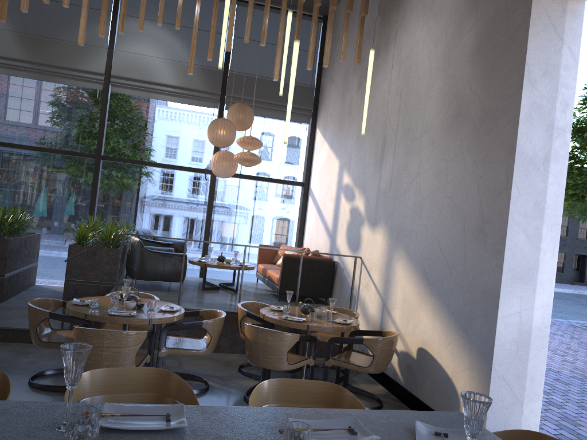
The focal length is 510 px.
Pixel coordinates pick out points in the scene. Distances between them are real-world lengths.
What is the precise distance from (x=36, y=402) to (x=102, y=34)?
5.94 metres

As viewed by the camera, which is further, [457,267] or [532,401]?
[457,267]

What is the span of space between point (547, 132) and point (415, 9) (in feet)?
9.18

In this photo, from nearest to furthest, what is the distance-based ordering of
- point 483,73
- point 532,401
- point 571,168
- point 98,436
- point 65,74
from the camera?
1. point 98,436
2. point 532,401
3. point 483,73
4. point 65,74
5. point 571,168

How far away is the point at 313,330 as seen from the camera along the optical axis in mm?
5039

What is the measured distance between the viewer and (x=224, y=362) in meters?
6.04

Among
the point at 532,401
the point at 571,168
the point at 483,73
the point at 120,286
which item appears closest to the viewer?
the point at 532,401

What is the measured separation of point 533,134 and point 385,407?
9.70 feet

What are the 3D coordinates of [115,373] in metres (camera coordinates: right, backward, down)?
(-0.75, -2.13, 0.64)

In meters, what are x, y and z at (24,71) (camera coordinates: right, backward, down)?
(-4.66, -8.80, -2.56)

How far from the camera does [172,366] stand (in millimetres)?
5679

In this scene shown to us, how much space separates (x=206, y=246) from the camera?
9.56m

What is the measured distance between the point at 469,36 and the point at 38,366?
17.7 feet

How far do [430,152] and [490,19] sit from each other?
4.56 feet

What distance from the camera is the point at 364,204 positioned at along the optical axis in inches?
277

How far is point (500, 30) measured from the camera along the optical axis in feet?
14.5

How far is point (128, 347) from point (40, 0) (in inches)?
295

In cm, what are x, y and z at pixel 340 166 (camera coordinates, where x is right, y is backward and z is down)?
(76, -827, -87)

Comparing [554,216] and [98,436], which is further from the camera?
[554,216]

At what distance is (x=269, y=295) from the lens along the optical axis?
26.9ft

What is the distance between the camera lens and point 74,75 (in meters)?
8.97

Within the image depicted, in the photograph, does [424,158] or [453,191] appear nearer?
[453,191]

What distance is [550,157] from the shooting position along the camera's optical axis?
4112mm
